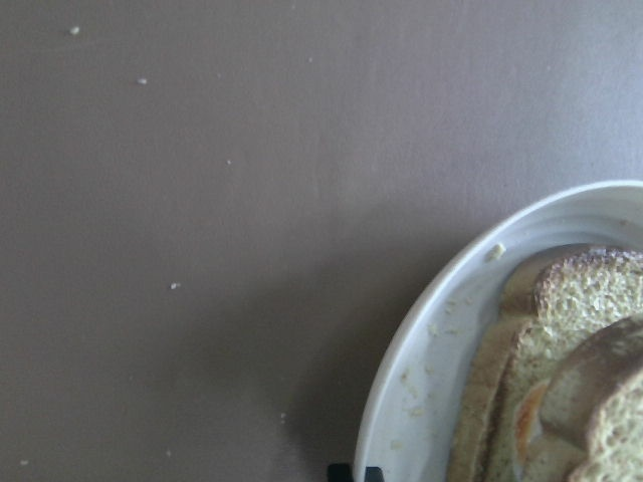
(1) From where this photo was taken, how far away is the point at (183, 398)?
Solution: roughly 0.157 m
(2) Need depth of the point at (357, 238) from the camera.
Solution: roughly 0.170 m
(3) How far is the point at (498, 169) from where the picture was taken?
Solution: roughly 0.182 m
(4) How far is the point at (141, 98) from where the picture was taken?
Solution: roughly 0.151 m
(5) How long would a straight line from the point at (357, 238) to the point at (498, 169) be?
Solution: roughly 0.064 m
(6) how far is the point at (16, 217) from the point at (183, 398) in real life
Solution: roughly 0.078 m
